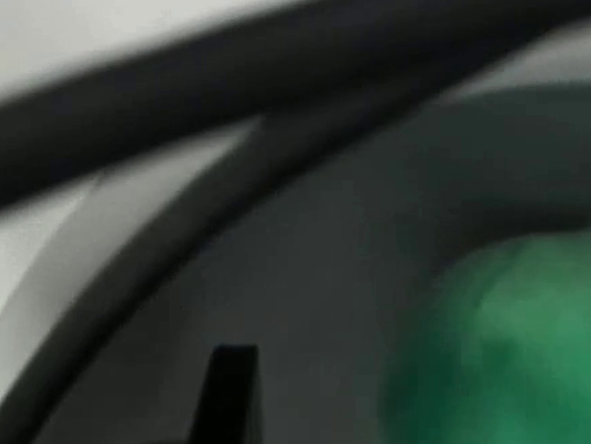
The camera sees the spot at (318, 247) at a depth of 13 centimetres.
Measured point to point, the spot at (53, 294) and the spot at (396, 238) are 4 centimetres apart.
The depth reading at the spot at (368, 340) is 13 centimetres.
